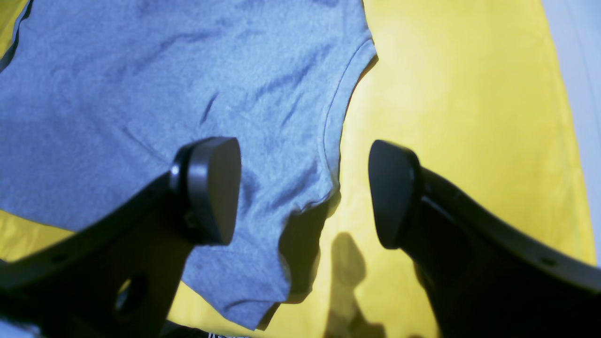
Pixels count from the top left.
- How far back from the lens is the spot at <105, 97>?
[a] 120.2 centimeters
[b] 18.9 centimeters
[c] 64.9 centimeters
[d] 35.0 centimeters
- [d] 35.0 centimeters
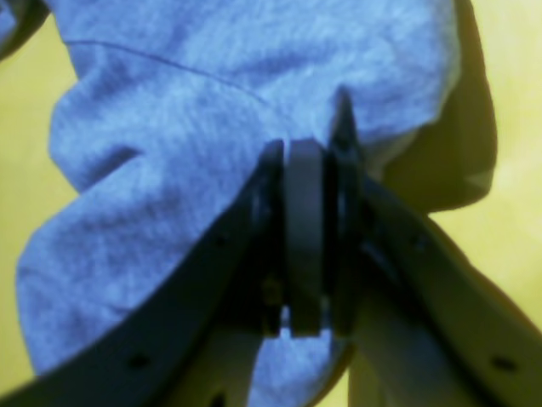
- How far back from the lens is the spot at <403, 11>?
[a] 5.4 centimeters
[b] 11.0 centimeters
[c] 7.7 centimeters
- [b] 11.0 centimeters
